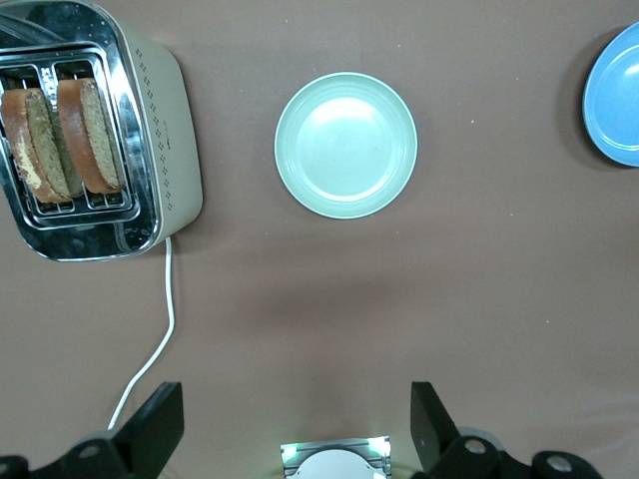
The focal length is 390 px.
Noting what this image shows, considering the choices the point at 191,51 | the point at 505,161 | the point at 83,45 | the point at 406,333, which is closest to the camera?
the point at 83,45

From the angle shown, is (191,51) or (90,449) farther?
(191,51)

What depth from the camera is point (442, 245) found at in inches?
23.69

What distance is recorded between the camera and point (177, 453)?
2.266ft

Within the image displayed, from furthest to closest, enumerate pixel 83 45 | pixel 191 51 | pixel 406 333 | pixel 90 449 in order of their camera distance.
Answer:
pixel 406 333 > pixel 191 51 > pixel 83 45 > pixel 90 449

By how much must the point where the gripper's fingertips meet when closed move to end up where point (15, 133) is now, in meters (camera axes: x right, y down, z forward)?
(-0.253, -0.157, 0.164)

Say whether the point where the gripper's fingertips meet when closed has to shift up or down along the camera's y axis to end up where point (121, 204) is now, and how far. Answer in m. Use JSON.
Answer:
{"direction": "up", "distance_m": 0.103}

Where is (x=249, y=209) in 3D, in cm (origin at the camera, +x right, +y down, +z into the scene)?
(-11.0, -5.2, 58.1)

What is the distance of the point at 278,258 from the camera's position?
601 mm

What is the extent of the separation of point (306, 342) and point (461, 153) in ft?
1.258

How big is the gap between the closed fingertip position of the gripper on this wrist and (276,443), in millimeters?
607

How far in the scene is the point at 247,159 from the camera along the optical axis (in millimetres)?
562

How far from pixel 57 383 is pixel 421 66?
0.769 meters

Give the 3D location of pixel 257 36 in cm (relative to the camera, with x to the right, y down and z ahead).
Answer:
(-8.9, -28.2, 52.2)

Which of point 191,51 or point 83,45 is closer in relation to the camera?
point 83,45

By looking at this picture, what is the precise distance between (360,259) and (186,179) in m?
0.281

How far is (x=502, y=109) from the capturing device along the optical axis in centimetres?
55.3

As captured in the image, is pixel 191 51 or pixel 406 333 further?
pixel 406 333

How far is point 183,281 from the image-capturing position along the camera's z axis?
0.607 m

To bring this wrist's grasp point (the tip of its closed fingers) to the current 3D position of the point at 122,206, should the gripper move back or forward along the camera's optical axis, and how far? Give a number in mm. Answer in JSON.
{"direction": "forward", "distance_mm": 231}

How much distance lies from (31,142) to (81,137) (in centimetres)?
4.1

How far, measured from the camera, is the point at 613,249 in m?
0.609

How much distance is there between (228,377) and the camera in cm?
65.2

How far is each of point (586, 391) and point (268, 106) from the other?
2.357 ft

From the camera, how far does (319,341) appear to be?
25.14 inches

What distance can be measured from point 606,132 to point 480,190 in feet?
0.633

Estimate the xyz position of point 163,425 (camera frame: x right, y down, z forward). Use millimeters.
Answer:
(-55, 63, 132)
